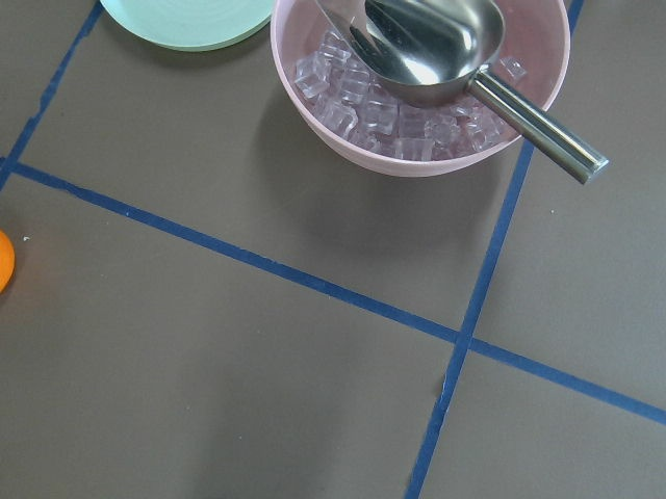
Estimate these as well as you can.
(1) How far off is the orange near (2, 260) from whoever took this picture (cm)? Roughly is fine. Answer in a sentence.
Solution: Its depth is about 36 cm.
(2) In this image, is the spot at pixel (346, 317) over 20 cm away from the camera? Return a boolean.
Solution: True
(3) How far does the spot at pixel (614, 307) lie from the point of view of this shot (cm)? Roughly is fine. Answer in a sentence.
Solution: The camera is 37 cm from the spot at pixel (614, 307).
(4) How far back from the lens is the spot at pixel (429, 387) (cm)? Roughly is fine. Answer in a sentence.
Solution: It's about 36 cm away.
